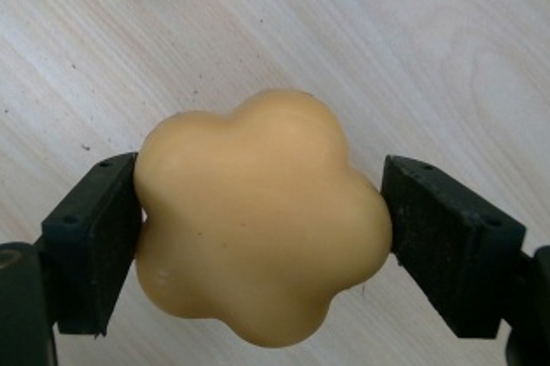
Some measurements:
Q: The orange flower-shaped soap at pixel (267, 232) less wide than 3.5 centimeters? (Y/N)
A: N.
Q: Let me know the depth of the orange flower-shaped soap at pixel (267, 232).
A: 3 inches.
